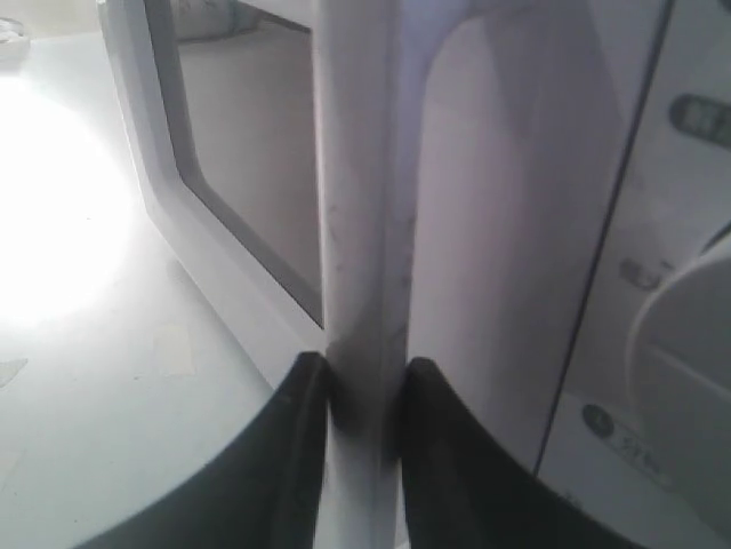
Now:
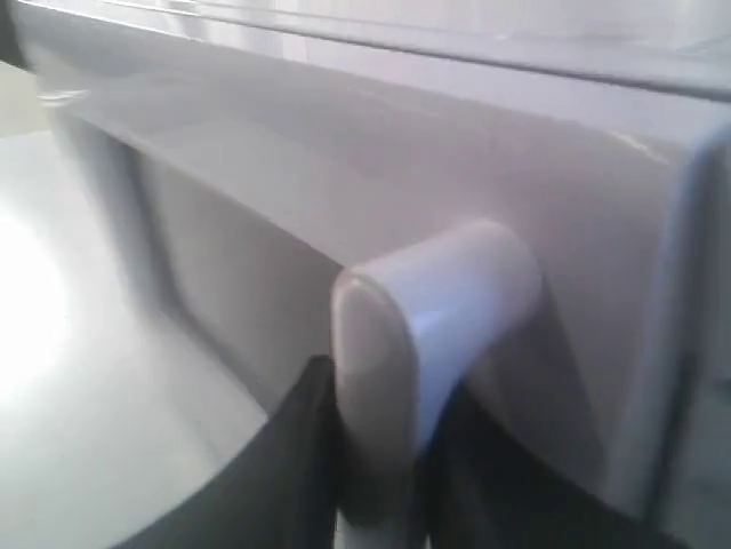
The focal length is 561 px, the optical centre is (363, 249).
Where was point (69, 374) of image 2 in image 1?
[109, 269]
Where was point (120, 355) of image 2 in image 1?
[159, 253]
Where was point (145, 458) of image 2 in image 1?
[172, 345]
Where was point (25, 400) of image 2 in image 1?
[67, 290]
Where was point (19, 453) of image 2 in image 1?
[56, 336]
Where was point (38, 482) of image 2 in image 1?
[70, 361]
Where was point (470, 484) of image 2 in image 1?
on the gripper
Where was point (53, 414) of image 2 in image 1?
[91, 303]
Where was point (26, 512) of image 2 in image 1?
[55, 388]
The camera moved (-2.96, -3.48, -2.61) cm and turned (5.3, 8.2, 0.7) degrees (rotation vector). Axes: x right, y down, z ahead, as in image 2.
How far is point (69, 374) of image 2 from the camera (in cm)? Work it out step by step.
Same point in image 1: (109, 269)
Lens distortion: small
Without the rotation = (109, 269) rotated by (-5.3, -8.2, -0.7) degrees = (3, 329)
Disparity in x = 3 − 69 = -66 px
Pixels from centre = 3 − 363 = -360 px
Depth = (focal length × move right − pixels from centre × move ahead) ÷ disparity = (561 × (-2.96) − (-360) × (-2.61)) ÷ (-66) = (-1660.56 − 939.6) ÷ (-66) = -2600.16 ÷ (-66) = 39.4 cm
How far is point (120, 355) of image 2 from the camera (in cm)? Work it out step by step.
Same point in image 1: (159, 253)
Lens distortion: small
Without the rotation = (159, 253) rotated by (-5.3, -8.2, -0.7) degrees = (61, 310)
Disparity in x = 61 − 120 = -59 px
Pixels from centre = 61 − 363 = -302 px
Depth = (focal length × move right − pixels from centre × move ahead) ÷ disparity = (561 × (-2.96) − (-302) × (-2.61)) ÷ (-59) = (-1660.56 − 788.22) ÷ (-59) = -2448.78 ÷ (-59) = 41.5 cm
